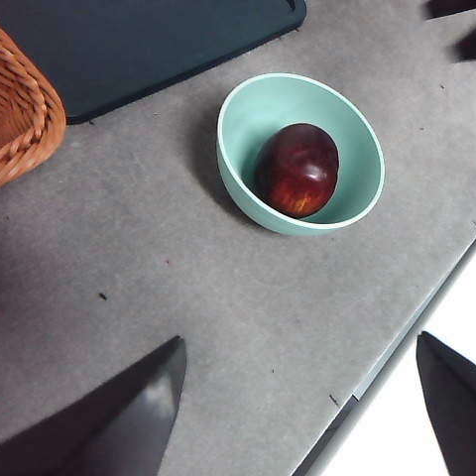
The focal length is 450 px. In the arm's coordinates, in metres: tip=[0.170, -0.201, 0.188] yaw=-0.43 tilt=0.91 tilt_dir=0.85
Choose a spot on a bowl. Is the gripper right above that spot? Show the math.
Bowl: at (272, 101)
Going straight down, the gripper lands at: (205, 422)
Gap right in the image ≈ 0.019 m
Gap up in the image ≈ 0.215 m
Image right, in the arm's axes = (cos(yaw), sin(yaw)) = (cos(-0.43), sin(-0.43)) = (0.909, -0.417)
Image up, in the arm's axes = (-sin(yaw), cos(yaw)) = (0.417, 0.909)
Move = gap right × image right + gap up × image up = 0.019 × (0.909, -0.417) + 0.215 × (0.417, 0.909) = (0.107, 0.188) m
Goal = tip + move = (0.170, -0.201) + (0.107, 0.188) = (0.277, -0.013) m
Length of the move = √(0.107² + 0.188²) = 0.216 m
Lined up (within 0.02 m)? 0.216 ≥ 0.02, so no
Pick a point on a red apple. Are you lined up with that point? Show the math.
Red apple: at (298, 161)
Going straight down, the gripper lands at: (205, 422)
Gap right in the image ≈ 0.034 m
Gap up in the image ≈ 0.153 m
Image right, in the arm's axes = (cos(yaw), sin(yaw)) = (cos(-0.43), sin(-0.43)) = (0.909, -0.417)
Image up, in the arm's axes = (-sin(yaw), cos(yaw)) = (0.417, 0.909)
Move = gap right × image right + gap up × image up = 0.034 × (0.909, -0.417) + 0.153 × (0.417, 0.909) = (0.095, 0.125) m
Goal = tip + move = (0.170, -0.201) + (0.095, 0.125) = (0.265, -0.076) m
Length of the move = √(0.095² + 0.125²) = 0.157 m
Lined up (within 0.02 m)? 0.157 ≥ 0.02, so no
